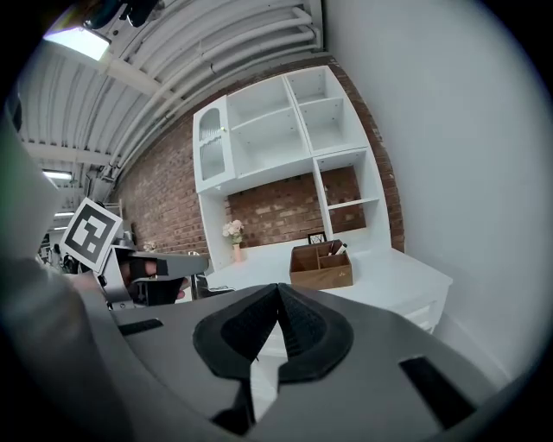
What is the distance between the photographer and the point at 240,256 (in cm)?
89.3

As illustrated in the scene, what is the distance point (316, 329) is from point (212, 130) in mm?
1009

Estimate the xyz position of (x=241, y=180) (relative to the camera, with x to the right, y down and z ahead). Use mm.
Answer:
(-211, -221, 728)

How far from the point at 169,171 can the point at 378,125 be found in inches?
84.51

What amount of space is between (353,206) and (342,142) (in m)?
0.45

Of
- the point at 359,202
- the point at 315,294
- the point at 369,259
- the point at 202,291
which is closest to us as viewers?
the point at 315,294

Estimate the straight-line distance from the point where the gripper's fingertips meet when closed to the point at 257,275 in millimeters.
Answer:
546

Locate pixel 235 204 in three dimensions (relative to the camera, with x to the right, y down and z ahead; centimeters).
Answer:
(-34.9, -12.1, 104.6)

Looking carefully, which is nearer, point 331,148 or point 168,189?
point 331,148

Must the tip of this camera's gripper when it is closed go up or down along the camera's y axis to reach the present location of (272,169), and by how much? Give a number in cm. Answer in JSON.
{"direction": "up", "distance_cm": 31.4}

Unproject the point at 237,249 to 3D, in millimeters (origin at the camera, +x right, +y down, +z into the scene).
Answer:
(-287, 221, 888)

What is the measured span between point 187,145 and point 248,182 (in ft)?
3.54

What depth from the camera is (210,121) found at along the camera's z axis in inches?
28.08

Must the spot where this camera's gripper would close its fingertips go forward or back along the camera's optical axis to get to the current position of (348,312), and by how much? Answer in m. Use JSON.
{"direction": "back", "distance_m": 0.051}

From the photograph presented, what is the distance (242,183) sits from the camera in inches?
30.52

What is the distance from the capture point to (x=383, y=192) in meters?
0.51

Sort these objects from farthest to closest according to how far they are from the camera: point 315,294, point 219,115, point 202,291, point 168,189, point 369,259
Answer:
point 168,189 → point 219,115 → point 369,259 → point 202,291 → point 315,294

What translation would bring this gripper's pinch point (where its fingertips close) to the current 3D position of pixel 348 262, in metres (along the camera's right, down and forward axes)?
(0.225, 0.080, 0.256)

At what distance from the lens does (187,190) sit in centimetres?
118.4

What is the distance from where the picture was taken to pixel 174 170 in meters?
1.23

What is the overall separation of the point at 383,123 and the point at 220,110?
113.9 cm

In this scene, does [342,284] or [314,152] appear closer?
[342,284]

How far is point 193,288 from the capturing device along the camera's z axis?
0.16 metres

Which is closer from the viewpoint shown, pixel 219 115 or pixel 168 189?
pixel 219 115

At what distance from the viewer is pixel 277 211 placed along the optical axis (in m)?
0.96

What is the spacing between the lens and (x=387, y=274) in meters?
0.33

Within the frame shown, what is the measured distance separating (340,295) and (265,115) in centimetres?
90.4
